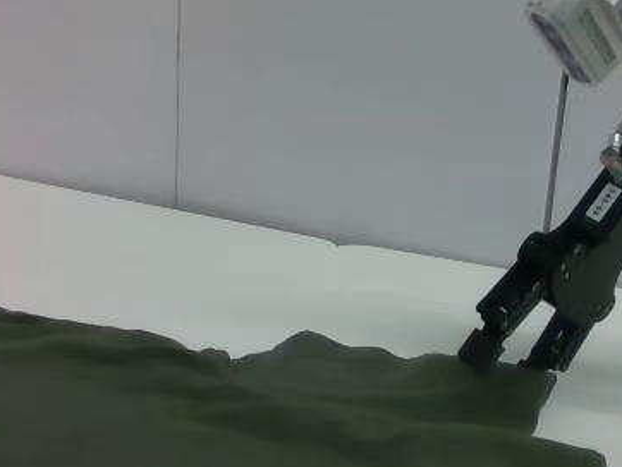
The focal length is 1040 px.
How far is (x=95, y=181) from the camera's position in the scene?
3.562ft

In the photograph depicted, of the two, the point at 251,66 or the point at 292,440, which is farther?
the point at 251,66

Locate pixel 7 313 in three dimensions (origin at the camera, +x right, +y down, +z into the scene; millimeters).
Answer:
(-198, 53, 690)

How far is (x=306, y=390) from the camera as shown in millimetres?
575

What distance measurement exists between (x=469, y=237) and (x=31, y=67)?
0.494 metres

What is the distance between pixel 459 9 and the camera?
2.869ft

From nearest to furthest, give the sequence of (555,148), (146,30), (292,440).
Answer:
(292,440) → (555,148) → (146,30)

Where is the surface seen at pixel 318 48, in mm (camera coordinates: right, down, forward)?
(7, -164, 940)

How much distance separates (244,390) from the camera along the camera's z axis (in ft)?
1.807

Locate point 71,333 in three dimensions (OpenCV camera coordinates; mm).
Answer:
(-148, 62, 650)

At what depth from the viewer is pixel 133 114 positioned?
1.046 m

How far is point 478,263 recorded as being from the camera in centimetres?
90.6

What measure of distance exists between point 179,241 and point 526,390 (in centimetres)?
41.7

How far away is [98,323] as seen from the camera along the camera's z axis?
69.2cm

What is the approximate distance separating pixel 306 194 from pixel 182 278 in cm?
20.3

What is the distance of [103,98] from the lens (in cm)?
105.9

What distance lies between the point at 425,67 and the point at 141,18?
0.294 metres

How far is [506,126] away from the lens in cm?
87.4

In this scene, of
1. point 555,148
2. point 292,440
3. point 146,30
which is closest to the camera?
point 292,440

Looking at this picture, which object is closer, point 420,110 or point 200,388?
point 200,388

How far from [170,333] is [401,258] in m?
0.287

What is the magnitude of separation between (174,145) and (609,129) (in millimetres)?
418

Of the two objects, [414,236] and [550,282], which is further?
[414,236]
